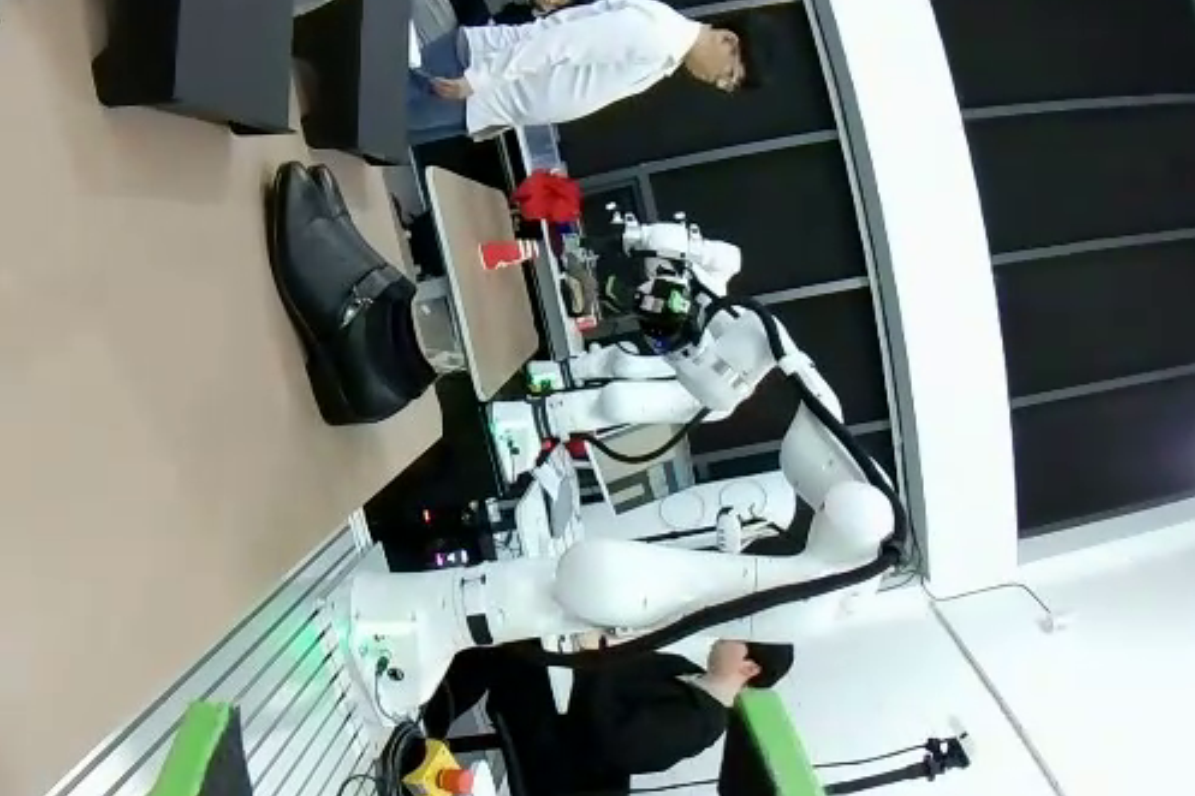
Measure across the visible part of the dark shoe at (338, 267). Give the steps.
Physical span ≈ 26.3 cm
Opposite edges: (303, 166), (389, 414)
Span in the image = √((389 - 303)² + (414 - 166)²) = 262 px
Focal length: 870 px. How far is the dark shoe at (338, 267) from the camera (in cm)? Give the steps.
Depth = focal length · physical span / span in the image = 870 · 26.3 / 262 = 87.3 cm
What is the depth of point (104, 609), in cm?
47.7
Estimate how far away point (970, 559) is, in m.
4.011
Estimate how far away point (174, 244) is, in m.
0.626
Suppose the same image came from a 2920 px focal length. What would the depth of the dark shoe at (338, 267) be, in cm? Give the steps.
Depth = focal length · physical span / span in the image = 2920 · 26.3 / 262 = 293.1 cm
